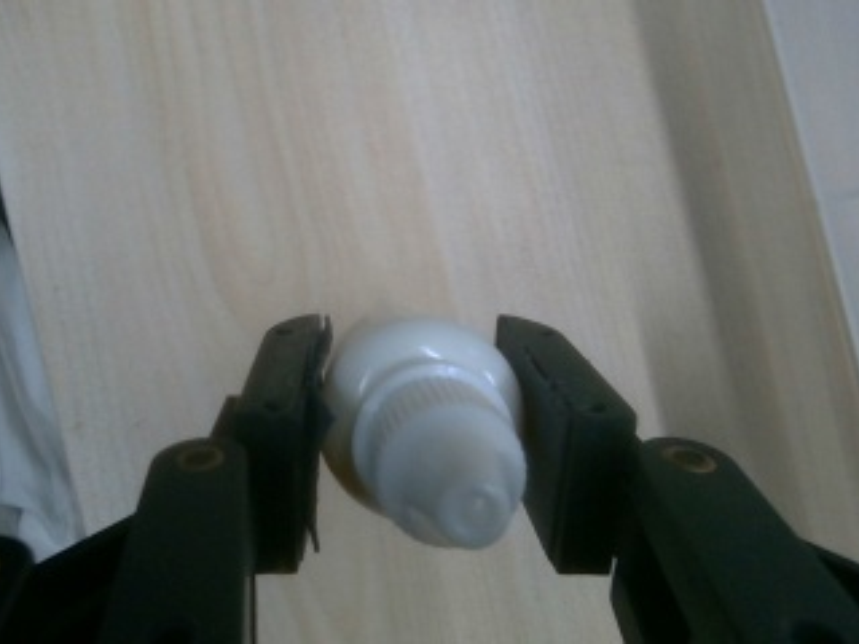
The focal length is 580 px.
**Question:** Farther one, the ribbed cap or the wooden table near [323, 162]? Answer in JSON.
**Answer:** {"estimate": "wooden table"}

**Question:** How wide is the ribbed cap, for grasping purposes in centimetres? Answer in JSON.
**Answer:** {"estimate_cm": 2.2}

